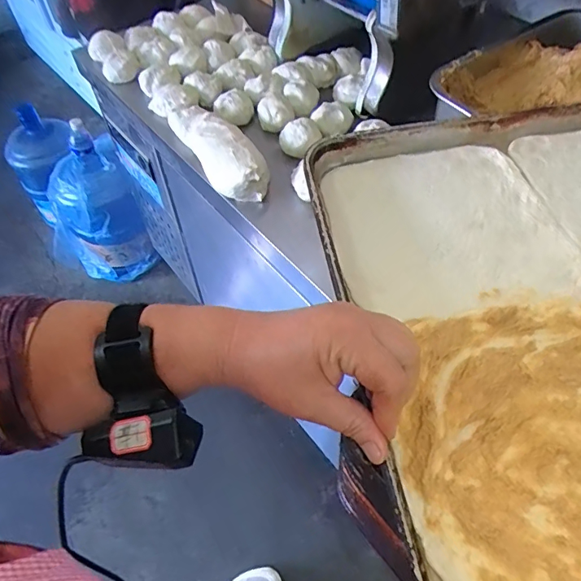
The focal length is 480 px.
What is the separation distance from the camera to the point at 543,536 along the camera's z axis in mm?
279

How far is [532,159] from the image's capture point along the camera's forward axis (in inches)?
18.23

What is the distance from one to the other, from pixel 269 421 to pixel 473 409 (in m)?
1.074

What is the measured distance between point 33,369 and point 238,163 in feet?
1.690

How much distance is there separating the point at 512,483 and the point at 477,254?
18.5cm

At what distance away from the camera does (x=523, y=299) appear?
1.218ft

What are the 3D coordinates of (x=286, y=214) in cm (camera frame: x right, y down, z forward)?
(-0.6, -12.5, 78.5)

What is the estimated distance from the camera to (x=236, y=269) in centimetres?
135.0

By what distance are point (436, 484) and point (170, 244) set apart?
3.673 feet

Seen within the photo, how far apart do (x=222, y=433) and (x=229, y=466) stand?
0.090 metres

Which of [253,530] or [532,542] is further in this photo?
[253,530]

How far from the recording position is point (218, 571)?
1.165 metres

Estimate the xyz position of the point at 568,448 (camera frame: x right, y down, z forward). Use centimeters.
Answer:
(17.9, 10.2, 30.8)

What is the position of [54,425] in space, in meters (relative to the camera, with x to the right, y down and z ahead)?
(-0.149, 0.085, 0.302)

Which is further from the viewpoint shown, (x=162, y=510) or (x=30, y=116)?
(x=30, y=116)

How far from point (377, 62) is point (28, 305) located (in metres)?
0.669

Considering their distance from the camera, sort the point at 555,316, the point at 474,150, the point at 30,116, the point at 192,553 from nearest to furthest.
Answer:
1. the point at 555,316
2. the point at 474,150
3. the point at 192,553
4. the point at 30,116

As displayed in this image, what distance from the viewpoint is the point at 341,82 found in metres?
0.871

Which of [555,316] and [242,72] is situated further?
[242,72]

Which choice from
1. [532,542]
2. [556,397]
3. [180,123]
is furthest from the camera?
[180,123]

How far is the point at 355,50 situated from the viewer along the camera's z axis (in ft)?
3.081

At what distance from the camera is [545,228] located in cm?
41.3

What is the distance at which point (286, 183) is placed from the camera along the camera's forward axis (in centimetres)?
78.2
